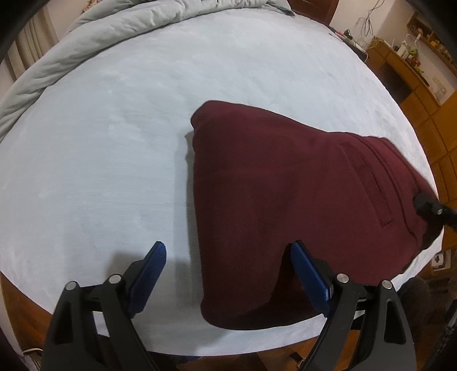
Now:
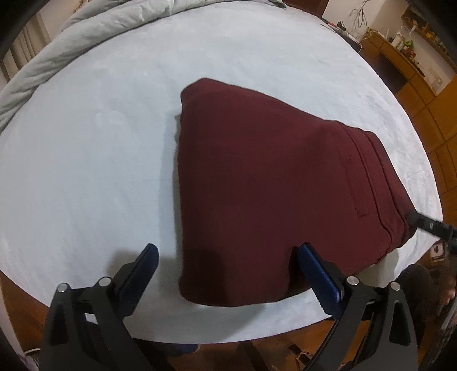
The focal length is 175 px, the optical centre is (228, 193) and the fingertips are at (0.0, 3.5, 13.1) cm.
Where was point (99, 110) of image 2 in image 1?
[111, 120]
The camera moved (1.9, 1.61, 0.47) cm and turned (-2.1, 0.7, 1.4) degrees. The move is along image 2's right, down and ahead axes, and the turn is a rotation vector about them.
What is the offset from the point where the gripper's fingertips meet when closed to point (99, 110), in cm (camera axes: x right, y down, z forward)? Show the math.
Same point in image 1: (111, 120)
Lens distortion: too large to triangulate
Depth ~ 19.5 cm
Right of the camera ~ -20.2 cm
Down from the camera ~ -13.1 cm
Offset = (right, down, depth) - fingertips = (-20.2, -13.1, 19.5) - (0.0, 3.5, 13.1) = (-20.2, -16.6, 6.4) cm
If I closed now, would that point be between the fingertips? no
